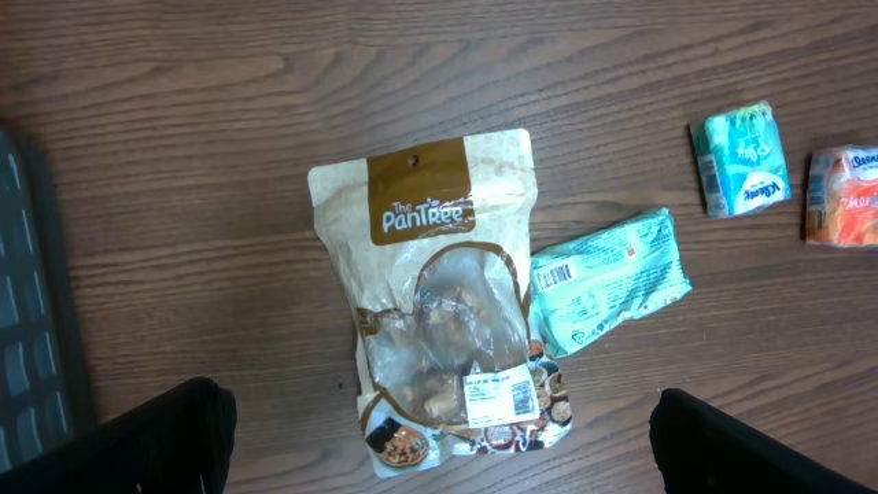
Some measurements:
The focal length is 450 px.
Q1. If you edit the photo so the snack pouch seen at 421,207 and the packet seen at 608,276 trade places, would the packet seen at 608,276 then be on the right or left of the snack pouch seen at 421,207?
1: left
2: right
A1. 1

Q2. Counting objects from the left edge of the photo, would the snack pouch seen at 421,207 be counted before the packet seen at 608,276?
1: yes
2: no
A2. 1

